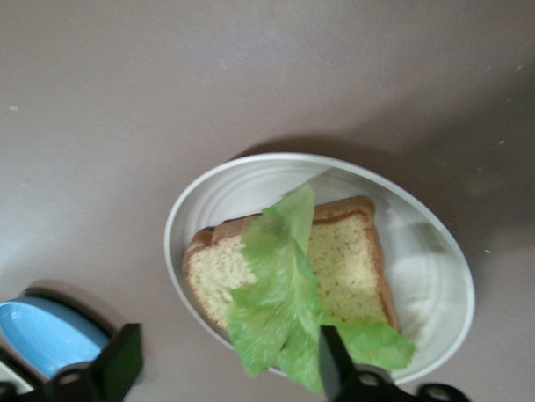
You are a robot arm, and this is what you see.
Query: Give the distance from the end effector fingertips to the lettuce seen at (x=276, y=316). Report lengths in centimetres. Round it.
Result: roughly 7 centimetres
